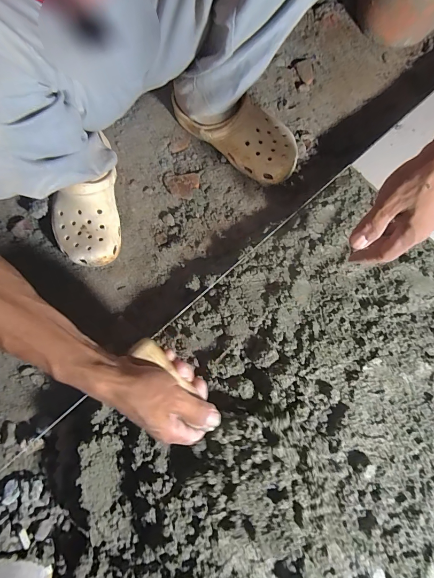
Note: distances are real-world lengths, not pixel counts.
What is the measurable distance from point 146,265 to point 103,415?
0.245m

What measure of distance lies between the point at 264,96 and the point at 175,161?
0.685 feet

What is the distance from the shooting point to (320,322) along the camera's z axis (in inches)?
18.21

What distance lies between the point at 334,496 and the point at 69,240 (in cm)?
52.6

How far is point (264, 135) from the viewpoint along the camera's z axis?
530 mm

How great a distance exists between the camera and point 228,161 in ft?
1.831

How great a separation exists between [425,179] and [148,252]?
407 millimetres

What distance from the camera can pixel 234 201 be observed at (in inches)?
21.72

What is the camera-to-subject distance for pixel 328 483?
38.9 centimetres

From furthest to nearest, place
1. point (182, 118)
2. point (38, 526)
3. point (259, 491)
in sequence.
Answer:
point (182, 118)
point (38, 526)
point (259, 491)

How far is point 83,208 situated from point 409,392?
1.865ft

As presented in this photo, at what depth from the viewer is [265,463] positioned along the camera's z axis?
1.211ft

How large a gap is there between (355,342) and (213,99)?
16.59 inches

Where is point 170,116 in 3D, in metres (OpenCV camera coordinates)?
(-0.089, -0.326, 0.585)

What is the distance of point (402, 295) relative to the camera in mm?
465

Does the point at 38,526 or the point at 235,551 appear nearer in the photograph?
the point at 235,551

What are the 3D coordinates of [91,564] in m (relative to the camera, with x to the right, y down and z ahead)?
(-0.171, 0.375, 0.420)

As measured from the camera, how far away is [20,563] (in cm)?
43.6

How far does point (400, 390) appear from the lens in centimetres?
44.0

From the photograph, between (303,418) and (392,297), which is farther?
(392,297)

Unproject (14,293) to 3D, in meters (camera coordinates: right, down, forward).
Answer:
(-0.204, 0.004, 0.312)

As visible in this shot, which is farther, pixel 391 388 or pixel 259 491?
pixel 391 388

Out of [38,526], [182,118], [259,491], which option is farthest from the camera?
[182,118]
